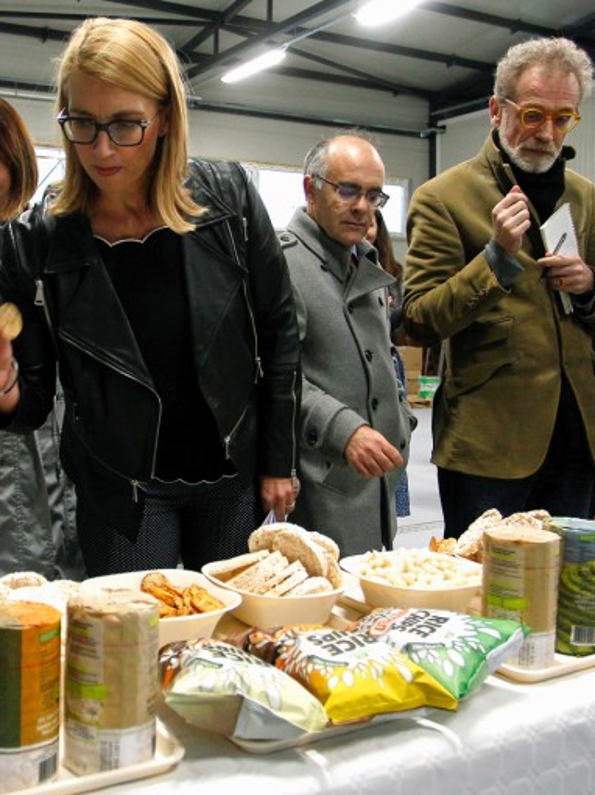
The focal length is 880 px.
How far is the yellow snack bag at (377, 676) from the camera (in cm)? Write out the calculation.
Edge pixels: (279, 637), (457, 706)
True size ≈ 20.0 cm
Size in the image = √((457 - 279)² + (706 - 637)²) = 191 px
Distance = focal length × true size / size in the image = 880 × 20.0 / 191 = 92.1 cm
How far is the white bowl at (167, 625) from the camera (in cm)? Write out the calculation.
Edge pixels: (80, 585), (241, 601)
True size ≈ 19.7 cm
Size in the image = √((241 - 80)² + (601 - 585)²) = 162 px
Distance = focal length × true size / size in the image = 880 × 19.7 / 162 = 107.0 cm
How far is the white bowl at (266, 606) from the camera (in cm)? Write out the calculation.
Edge pixels: (210, 578), (340, 593)
True size ≈ 17.4 cm
Size in the image = √((340 - 210)² + (593 - 578)²) = 131 px
Distance = focal length × true size / size in the image = 880 × 17.4 / 131 = 116.9 cm
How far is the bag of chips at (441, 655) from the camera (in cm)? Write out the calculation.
Edge pixels: (374, 610), (480, 686)
True size ≈ 14.9 cm
Size in the image = √((480 - 374)² + (686 - 610)²) = 130 px
Distance = focal length × true size / size in the image = 880 × 14.9 / 130 = 100.9 cm
